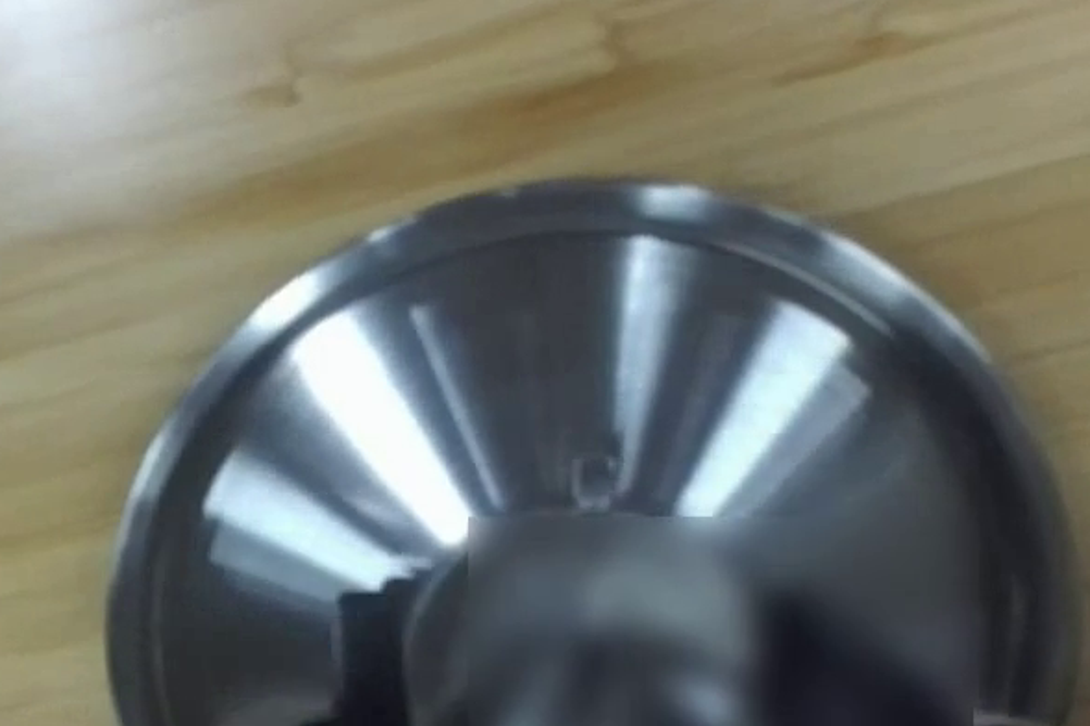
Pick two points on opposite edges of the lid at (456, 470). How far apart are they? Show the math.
Actual size ≈ 11.1 cm
Endpoints: (129, 491), (1029, 435)
Apparent size = sqrt((1029 - 129)^2 + (491 - 435)^2) = 902 px
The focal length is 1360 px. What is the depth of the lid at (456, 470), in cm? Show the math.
Depth = focal length * actual size / apparent size = 1360 * 11.1 / 902 = 16.7 cm
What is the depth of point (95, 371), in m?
0.181
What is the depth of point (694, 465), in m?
0.163
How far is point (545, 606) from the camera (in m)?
0.160
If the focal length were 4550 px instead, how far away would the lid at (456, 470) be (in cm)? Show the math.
Depth = focal length * actual size / apparent size = 4550 * 11.1 / 902 = 56.0 cm
